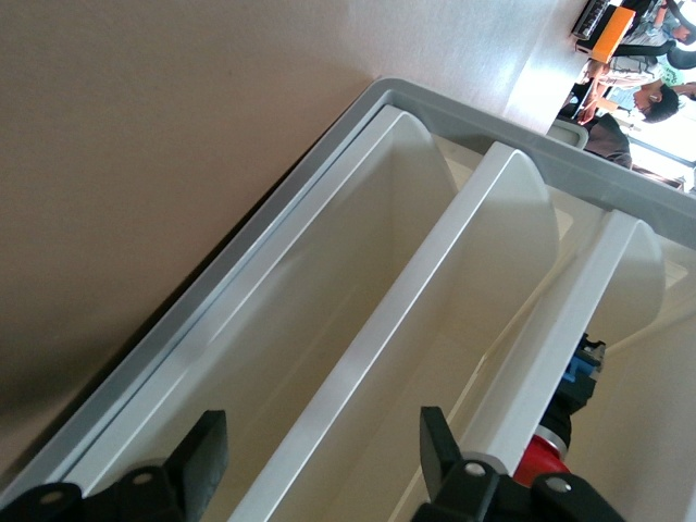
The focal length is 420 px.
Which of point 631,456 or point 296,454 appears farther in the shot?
point 631,456

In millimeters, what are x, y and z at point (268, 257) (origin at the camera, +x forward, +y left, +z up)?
(209, 41, 4)

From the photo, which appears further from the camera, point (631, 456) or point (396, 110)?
point (396, 110)

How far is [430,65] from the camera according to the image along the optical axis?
30.3 centimetres

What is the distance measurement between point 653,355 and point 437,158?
0.531ft

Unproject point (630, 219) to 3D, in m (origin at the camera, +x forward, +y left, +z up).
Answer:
(0.209, -0.140, 0.023)

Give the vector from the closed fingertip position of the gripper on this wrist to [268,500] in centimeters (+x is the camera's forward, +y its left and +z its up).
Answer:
(-1.2, 2.0, -2.3)

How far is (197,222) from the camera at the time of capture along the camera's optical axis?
187 mm

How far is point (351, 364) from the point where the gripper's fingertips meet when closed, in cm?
2.7

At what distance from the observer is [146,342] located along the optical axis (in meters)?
0.186

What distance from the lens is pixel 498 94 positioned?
52.2cm

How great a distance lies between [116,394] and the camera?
0.177m

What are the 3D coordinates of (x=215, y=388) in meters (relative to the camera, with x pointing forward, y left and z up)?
(0.221, 0.071, -0.065)

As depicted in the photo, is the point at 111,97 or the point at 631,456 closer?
the point at 111,97

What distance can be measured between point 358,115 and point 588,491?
7.98 inches

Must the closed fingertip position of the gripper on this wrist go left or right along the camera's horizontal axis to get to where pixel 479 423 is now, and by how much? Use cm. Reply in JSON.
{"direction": "right", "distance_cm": 6.3}

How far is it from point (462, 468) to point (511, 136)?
0.179 meters

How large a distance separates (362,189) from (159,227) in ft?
0.390

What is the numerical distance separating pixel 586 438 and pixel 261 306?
0.180 m

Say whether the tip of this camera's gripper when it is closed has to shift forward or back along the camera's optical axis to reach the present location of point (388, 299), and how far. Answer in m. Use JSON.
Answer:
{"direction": "forward", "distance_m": 0.030}

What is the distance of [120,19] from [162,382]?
0.140 meters

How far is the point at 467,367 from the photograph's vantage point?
45.5 cm

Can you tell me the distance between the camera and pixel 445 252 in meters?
0.207

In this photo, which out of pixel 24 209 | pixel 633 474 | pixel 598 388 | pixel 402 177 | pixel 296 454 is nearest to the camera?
pixel 24 209

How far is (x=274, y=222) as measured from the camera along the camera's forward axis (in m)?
0.212

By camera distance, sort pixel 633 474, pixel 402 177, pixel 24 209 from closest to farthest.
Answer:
pixel 24 209 → pixel 633 474 → pixel 402 177

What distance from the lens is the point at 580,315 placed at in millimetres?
185
